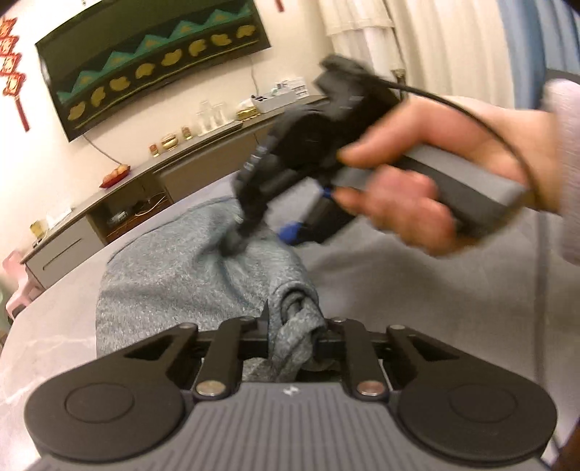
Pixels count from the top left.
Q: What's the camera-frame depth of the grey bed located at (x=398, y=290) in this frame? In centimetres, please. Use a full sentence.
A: From the viewpoint of this photo, the grey bed located at (x=398, y=290) is 20.4 cm away.
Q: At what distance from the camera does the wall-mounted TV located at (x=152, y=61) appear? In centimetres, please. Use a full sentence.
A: The wall-mounted TV located at (x=152, y=61) lies at roughly 116.3 cm from the camera.
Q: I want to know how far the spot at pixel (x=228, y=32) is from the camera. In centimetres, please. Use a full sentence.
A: From where the picture was taken, the spot at pixel (x=228, y=32) is about 126.0 cm away.
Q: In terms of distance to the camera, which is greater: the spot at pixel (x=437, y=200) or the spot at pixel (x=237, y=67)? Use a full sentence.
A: Checking the spot at pixel (x=437, y=200) against the spot at pixel (x=237, y=67), the farther from the camera turns out to be the spot at pixel (x=237, y=67).
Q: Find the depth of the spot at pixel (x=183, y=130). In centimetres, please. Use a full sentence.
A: In camera coordinates, the spot at pixel (x=183, y=130) has a depth of 151.0 cm.
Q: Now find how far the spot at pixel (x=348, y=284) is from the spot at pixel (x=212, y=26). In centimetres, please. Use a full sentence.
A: The spot at pixel (x=348, y=284) lies at a distance from the spot at pixel (x=212, y=26) of about 177.9 cm.
